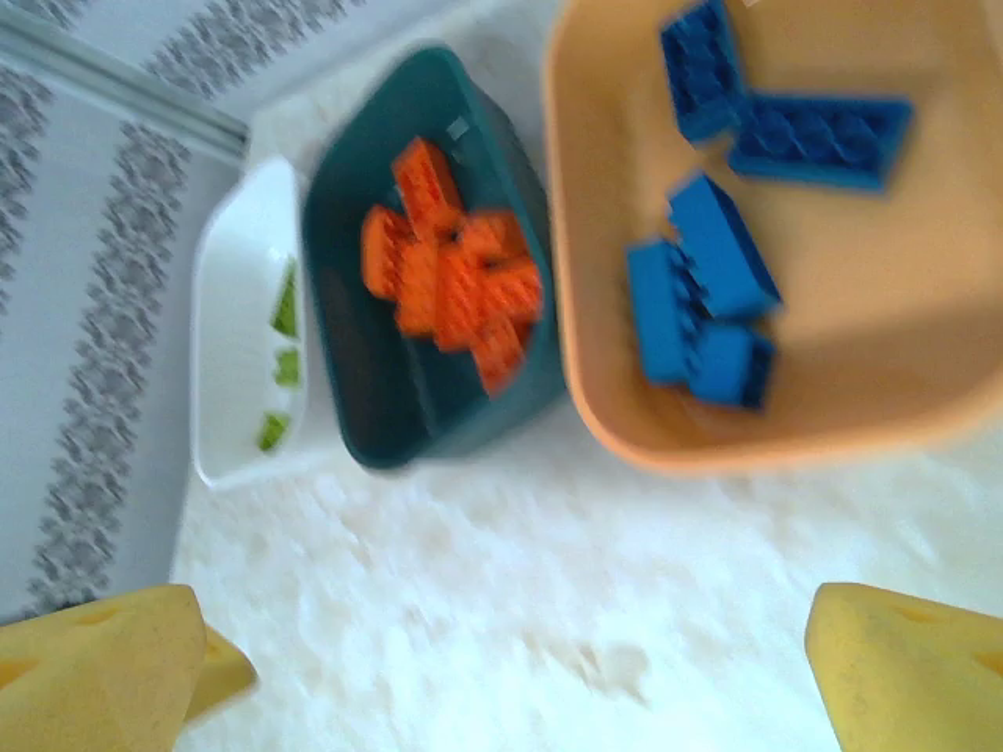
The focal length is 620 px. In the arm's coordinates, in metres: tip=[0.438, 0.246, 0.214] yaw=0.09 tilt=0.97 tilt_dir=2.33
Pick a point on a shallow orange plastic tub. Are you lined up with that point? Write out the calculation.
Shallow orange plastic tub: pixel (886, 332)
Going straight down, the gripper lands at: (846, 568)
Gap right in the picture ≈ 0.027 m
Gap up in the picture ≈ 0.089 m
Picture right, in the arm's axes = (cos(yaw), sin(yaw)) = (cos(0.09), sin(0.09)) = (0.996, 0.090)
Picture up, in the arm's axes = (-sin(yaw), cos(yaw)) = (-0.090, 0.996)
Move = gap right · picture right + gap up · picture up = 0.027 · (0.996, 0.090) + 0.089 · (-0.090, 0.996) = (0.019, 0.091) m
Goal = tip + move = (0.438, 0.246) + (0.019, 0.091) = (0.457, 0.337) m
Length of the move = √(0.019² + 0.091²) = 0.093 m
Lined up (within 0.02 m)? 0.093 ≥ 0.02, so no
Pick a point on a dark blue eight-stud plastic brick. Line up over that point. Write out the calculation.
Dark blue eight-stud plastic brick: pixel (834, 141)
Going straight down, the gripper lands at: (846, 568)
Gap right in the picture ≈ 0.024 m
Gap up in the picture ≈ 0.165 m
Picture right, in the arm's axes = (cos(yaw), sin(yaw)) = (cos(0.09), sin(0.09)) = (0.996, 0.090)
Picture up, in the arm's axes = (-sin(yaw), cos(yaw)) = (-0.090, 0.996)
Move = gap right · picture right + gap up · picture up = 0.024 · (0.996, 0.090) + 0.165 · (-0.090, 0.996) = (0.009, 0.167) m
Goal = tip + move = (0.438, 0.246) + (0.009, 0.167) = (0.447, 0.413) m
Length of the move = √(0.009² + 0.167²) = 0.167 m
Lined up already (within 0.02 m)? 0.167 ≥ 0.02, so no
